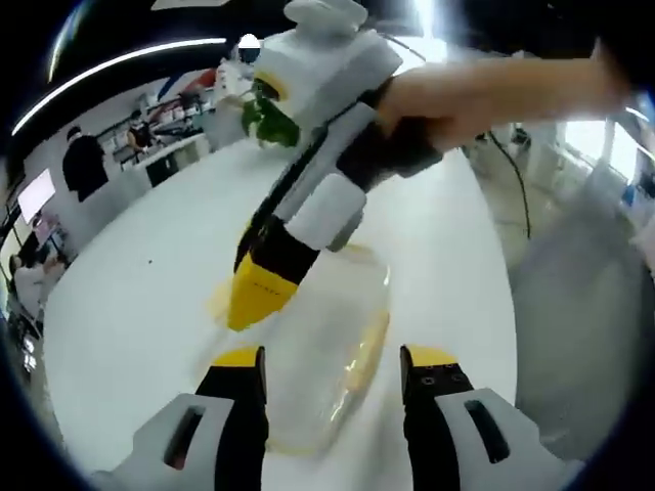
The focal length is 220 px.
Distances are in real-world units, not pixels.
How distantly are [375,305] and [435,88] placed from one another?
20.6 centimetres

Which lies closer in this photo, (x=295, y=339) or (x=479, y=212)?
(x=295, y=339)

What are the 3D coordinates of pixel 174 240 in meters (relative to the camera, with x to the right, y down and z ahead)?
(-0.323, -0.011, 0.354)

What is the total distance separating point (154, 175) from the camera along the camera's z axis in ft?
7.70

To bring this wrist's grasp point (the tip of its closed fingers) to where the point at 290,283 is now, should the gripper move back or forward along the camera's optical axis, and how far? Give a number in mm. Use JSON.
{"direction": "back", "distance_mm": 27}

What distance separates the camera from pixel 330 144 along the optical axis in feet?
0.28

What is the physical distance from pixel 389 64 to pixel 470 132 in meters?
0.07

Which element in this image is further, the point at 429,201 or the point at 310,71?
the point at 429,201

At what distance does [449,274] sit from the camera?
0.25 m

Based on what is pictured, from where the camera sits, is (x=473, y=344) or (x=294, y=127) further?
(x=294, y=127)

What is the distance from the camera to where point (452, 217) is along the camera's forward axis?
34.2 cm

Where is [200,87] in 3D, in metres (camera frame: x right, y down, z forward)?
(-2.801, -3.327, 2.958)

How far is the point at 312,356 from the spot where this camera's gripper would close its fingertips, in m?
0.09

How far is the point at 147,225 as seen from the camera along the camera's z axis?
427 millimetres

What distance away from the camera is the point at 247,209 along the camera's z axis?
1.351 ft

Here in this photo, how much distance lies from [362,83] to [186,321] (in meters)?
0.30

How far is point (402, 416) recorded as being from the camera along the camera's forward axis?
5.25 inches

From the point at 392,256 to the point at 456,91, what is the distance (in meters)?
0.22

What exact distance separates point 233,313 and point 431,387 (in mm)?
95

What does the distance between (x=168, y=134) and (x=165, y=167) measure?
1412mm

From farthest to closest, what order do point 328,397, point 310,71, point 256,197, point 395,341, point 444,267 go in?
point 256,197, point 444,267, point 395,341, point 328,397, point 310,71

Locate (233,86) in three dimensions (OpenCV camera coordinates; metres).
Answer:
(-0.659, -1.054, 1.028)

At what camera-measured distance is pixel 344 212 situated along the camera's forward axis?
0.09m

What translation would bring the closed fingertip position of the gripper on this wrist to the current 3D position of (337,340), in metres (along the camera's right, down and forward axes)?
(0.006, 0.042, 0.075)

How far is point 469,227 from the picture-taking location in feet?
1.04

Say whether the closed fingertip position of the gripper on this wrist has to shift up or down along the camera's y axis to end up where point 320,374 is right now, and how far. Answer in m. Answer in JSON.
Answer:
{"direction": "down", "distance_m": 0.066}

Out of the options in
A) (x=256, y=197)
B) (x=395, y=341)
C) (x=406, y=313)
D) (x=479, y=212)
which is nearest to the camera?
(x=395, y=341)
